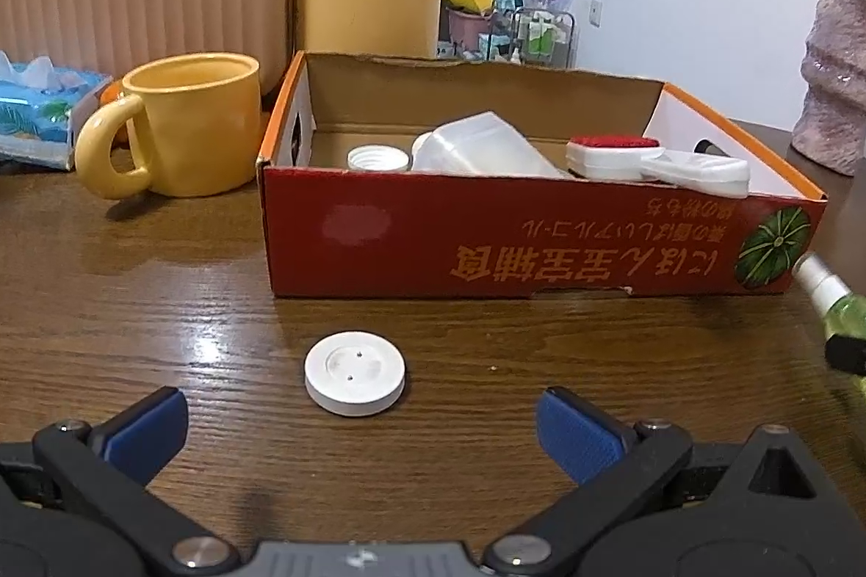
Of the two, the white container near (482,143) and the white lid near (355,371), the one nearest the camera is the white lid.
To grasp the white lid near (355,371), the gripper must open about 3.9 cm.
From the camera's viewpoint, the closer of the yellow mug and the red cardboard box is the red cardboard box.
